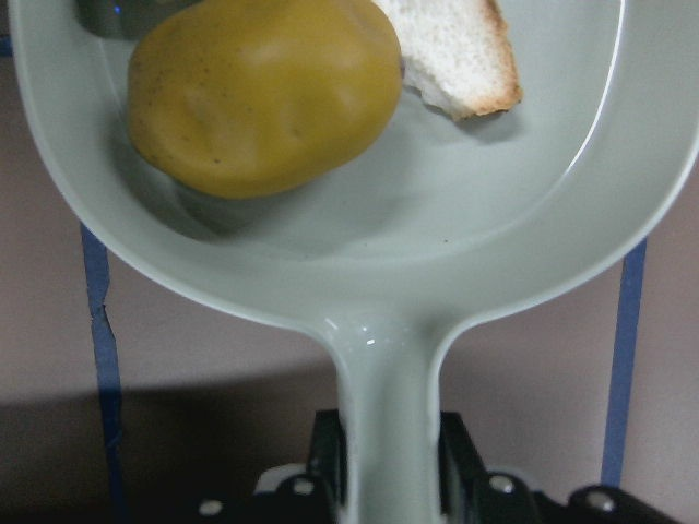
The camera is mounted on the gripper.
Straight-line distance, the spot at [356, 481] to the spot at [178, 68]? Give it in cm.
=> 12.6cm
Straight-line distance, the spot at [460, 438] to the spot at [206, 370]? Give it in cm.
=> 13.6cm
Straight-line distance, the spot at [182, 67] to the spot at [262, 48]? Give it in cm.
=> 2.4cm
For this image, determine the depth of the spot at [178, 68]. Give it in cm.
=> 14.5cm
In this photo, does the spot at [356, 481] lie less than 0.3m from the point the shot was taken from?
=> yes
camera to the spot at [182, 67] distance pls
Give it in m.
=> 0.145m
